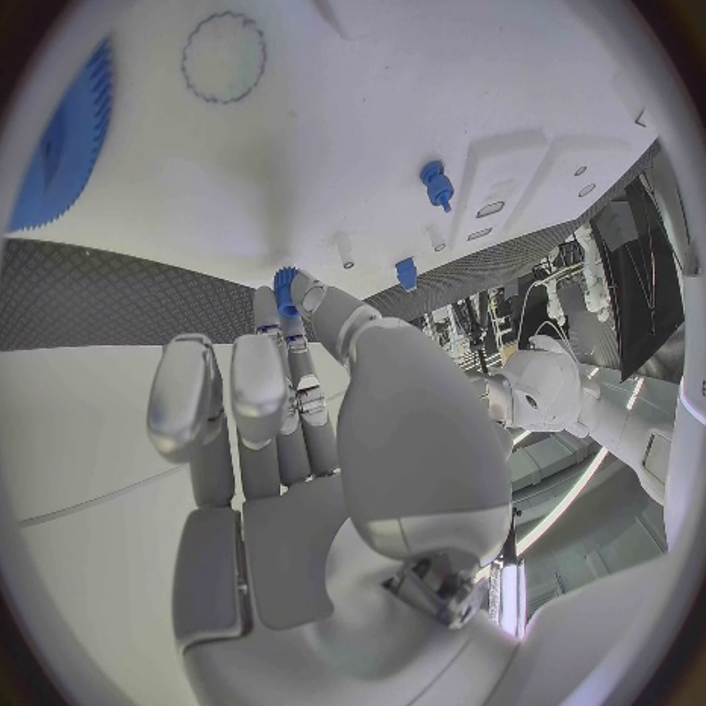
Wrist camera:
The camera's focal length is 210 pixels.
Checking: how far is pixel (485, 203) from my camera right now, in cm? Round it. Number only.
12

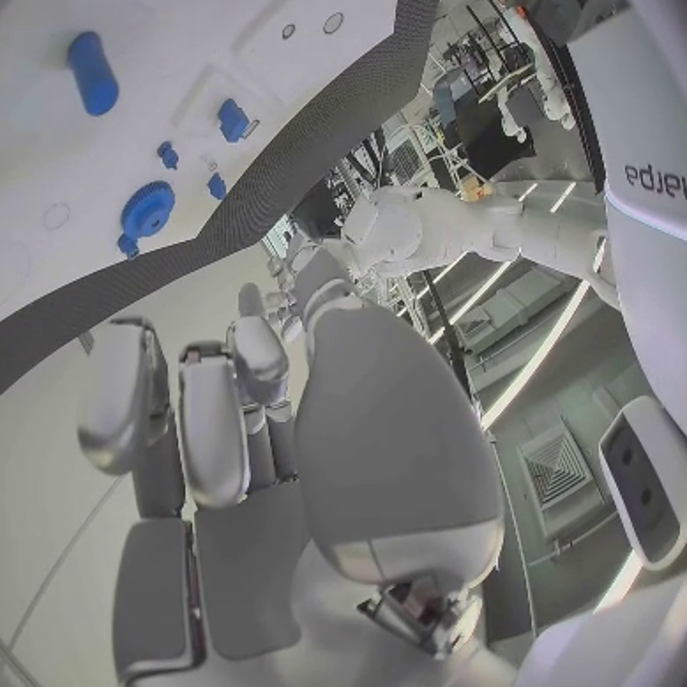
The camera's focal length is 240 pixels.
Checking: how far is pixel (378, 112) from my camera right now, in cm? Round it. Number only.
44

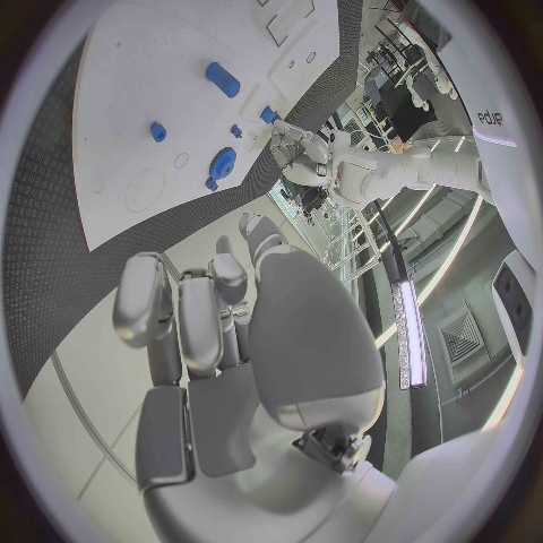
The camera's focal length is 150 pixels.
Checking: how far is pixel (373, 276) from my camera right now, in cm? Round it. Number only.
273

